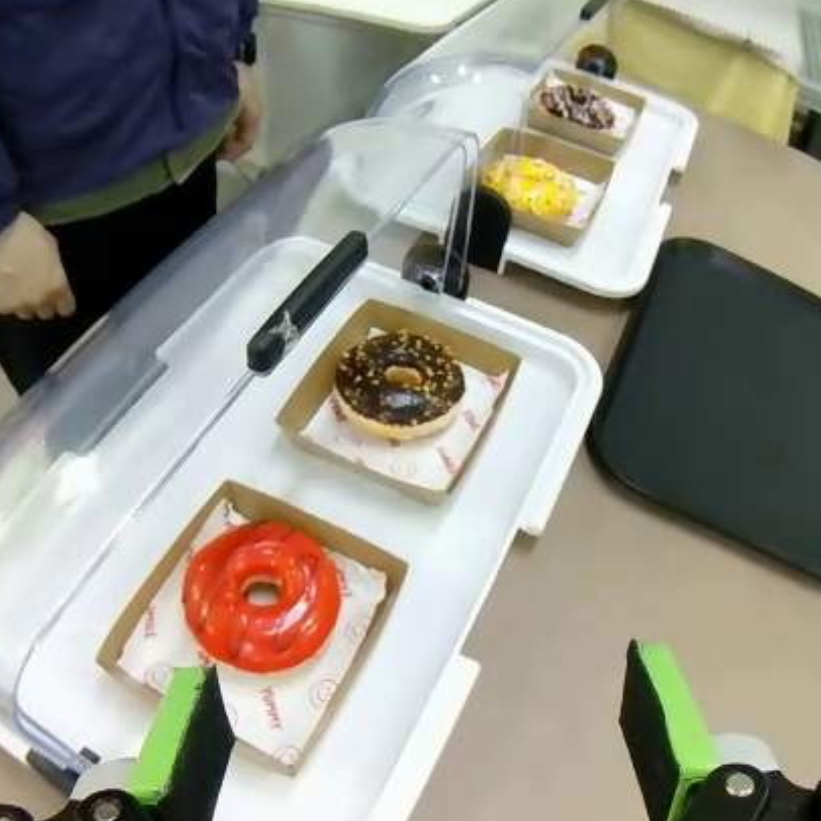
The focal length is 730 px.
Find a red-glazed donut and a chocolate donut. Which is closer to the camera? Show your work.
Red-glazed donut: at (243, 633), depth: about 39.7 cm
Chocolate donut: at (401, 385), depth: about 52.3 cm
Comparison: 39.7 < 52.3
Closer to the camera: red-glazed donut
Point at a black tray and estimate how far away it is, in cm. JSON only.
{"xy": [739, 419], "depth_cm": 56.5}
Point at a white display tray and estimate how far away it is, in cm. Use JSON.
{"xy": [607, 263], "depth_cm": 65.2}
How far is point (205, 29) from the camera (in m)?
0.575
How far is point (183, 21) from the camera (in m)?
0.551
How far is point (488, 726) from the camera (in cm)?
41.3
